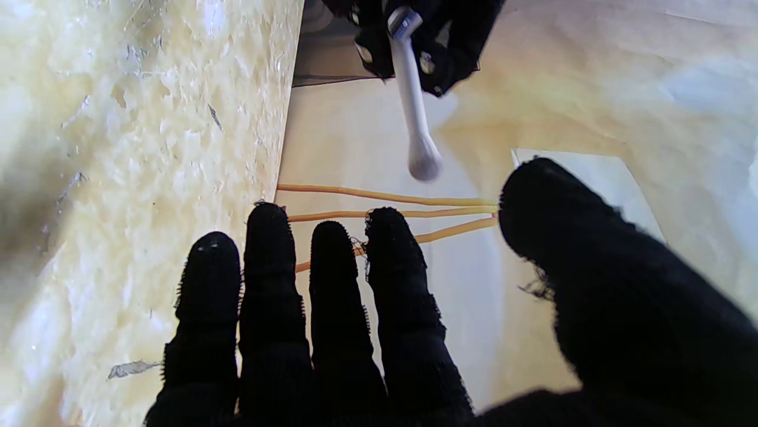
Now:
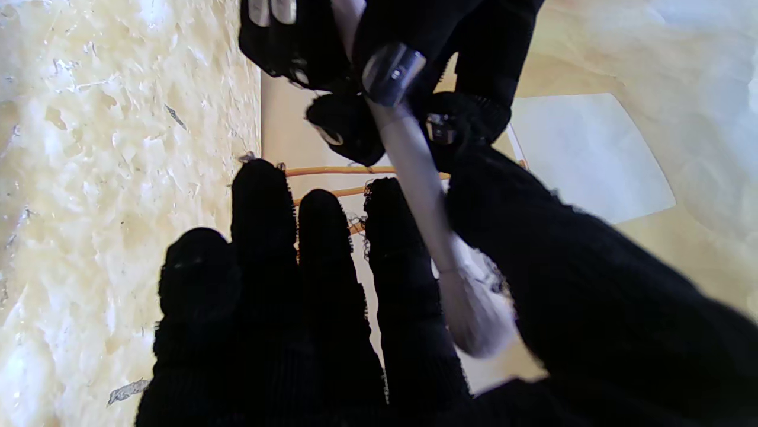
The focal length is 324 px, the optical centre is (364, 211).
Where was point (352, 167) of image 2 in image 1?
[364, 191]
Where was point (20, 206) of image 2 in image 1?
[75, 168]
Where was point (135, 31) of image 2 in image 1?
[196, 34]
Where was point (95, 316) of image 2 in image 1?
[113, 287]
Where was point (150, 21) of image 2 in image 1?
[209, 28]
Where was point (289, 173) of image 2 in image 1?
[304, 188]
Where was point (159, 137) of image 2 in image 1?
[198, 132]
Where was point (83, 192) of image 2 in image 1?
[128, 167]
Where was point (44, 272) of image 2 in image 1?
[81, 234]
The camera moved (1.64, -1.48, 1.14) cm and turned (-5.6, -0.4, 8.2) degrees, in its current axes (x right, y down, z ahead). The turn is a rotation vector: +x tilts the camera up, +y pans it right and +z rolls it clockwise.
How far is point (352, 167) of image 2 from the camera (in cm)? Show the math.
In image 1: (364, 191)
Lens distortion: small
Without the rotation = (364, 191) rotated by (5.6, 0.4, -8.2) degrees = (361, 159)
Shift in x = 361 - 352 = 9 px, too small to triangulate
Estimated depth ~ 51.5 cm
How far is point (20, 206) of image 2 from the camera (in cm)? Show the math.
In image 1: (75, 168)
Lens distortion: too large to triangulate
Estimated depth ~ 16.2 cm
